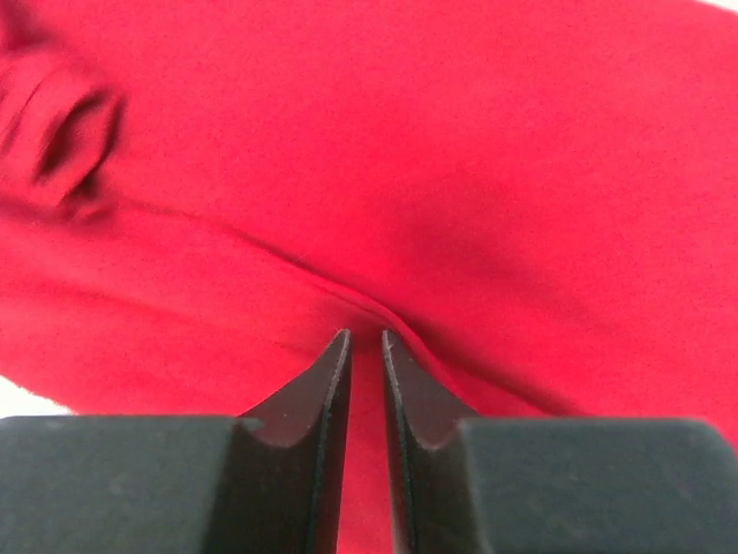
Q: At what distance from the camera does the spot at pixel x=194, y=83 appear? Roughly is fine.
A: 0.17 metres
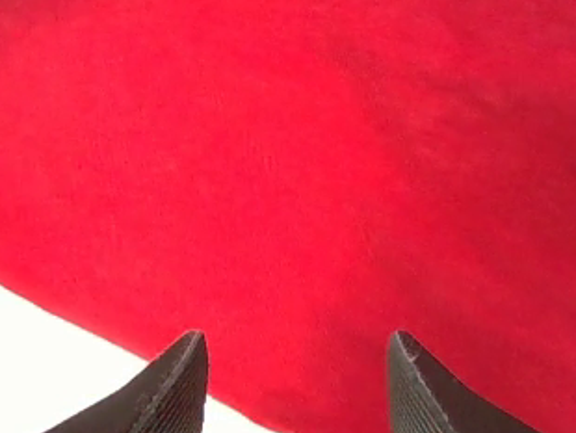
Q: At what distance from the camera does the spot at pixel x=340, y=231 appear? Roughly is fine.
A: 0.22 metres
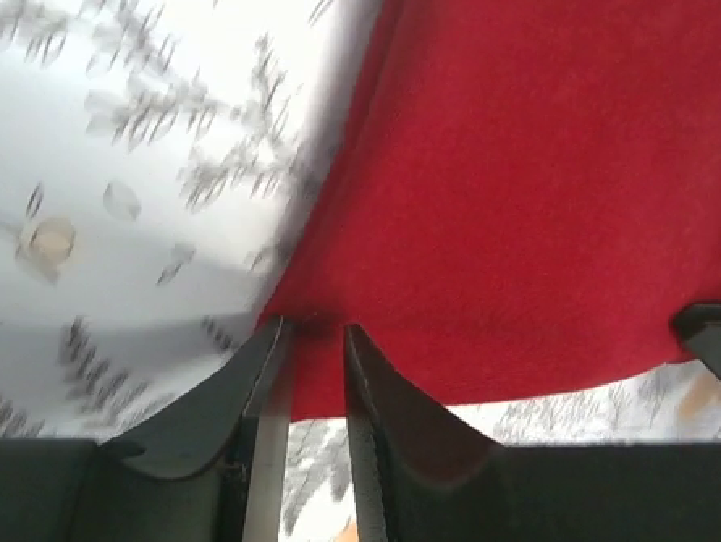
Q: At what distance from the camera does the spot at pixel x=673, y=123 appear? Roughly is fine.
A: 0.19 metres
